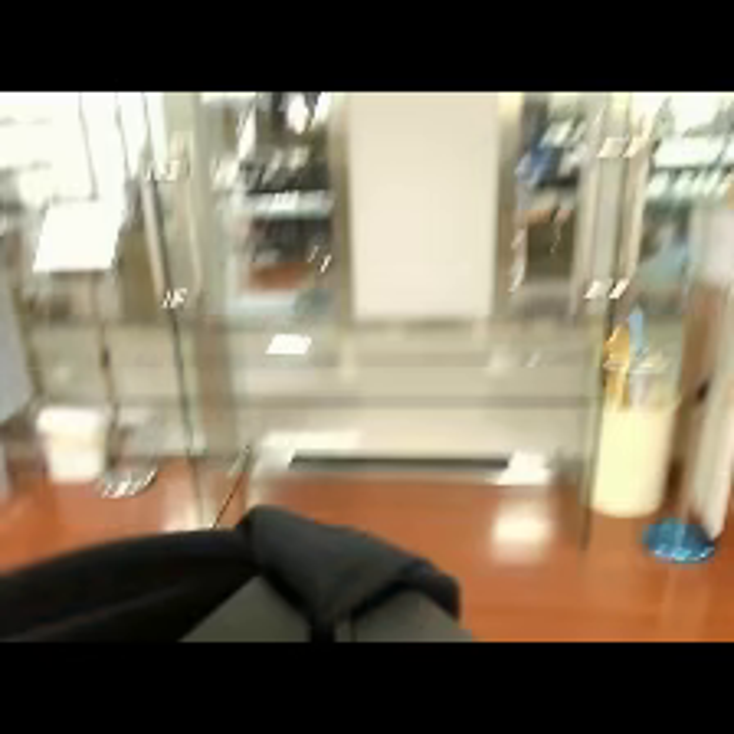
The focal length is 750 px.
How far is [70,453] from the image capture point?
6.803ft
